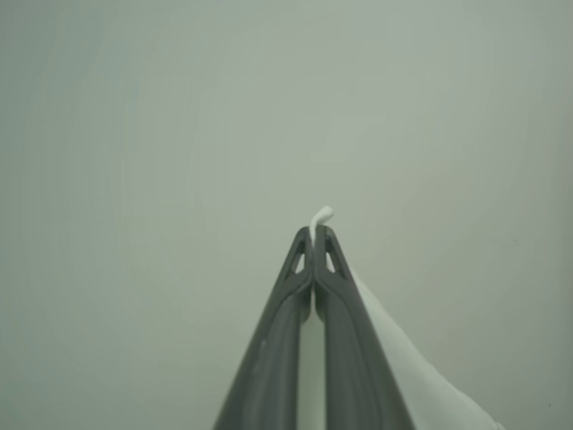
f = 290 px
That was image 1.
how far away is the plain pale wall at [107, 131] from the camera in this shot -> 16.8 inches.
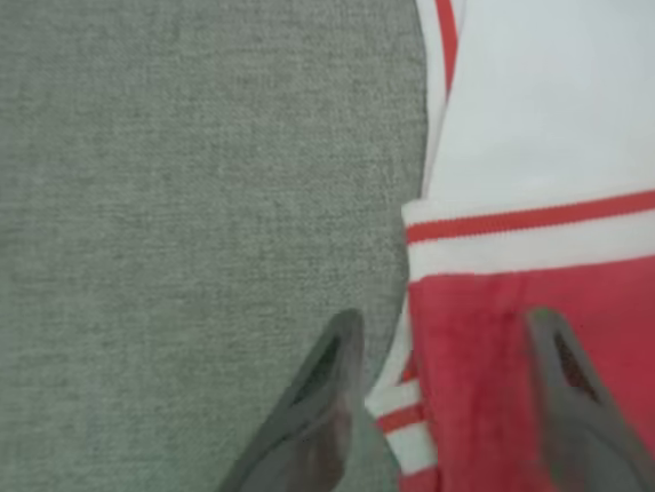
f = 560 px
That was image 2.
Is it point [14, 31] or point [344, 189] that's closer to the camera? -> Point [344, 189].
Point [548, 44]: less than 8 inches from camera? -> Yes.
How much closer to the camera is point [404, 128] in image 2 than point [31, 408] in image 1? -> 7.4 inches.
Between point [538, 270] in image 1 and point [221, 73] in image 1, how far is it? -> 26.9 inches.
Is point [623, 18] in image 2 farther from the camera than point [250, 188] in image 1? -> No.
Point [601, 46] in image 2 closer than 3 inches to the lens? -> No.
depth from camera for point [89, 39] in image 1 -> 16.9 inches.
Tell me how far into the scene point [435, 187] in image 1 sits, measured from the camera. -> 19.6 inches.
